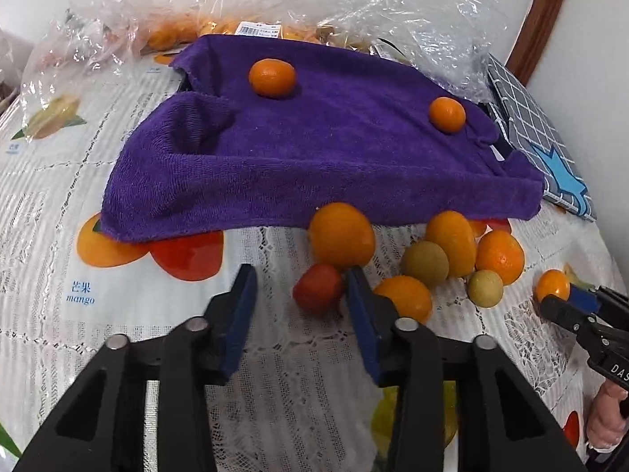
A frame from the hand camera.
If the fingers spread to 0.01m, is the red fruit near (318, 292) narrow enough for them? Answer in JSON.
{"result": false}

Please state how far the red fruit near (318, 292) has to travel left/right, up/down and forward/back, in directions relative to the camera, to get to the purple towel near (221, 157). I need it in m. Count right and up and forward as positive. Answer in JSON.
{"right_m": -0.044, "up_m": 0.059, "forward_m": 0.011}

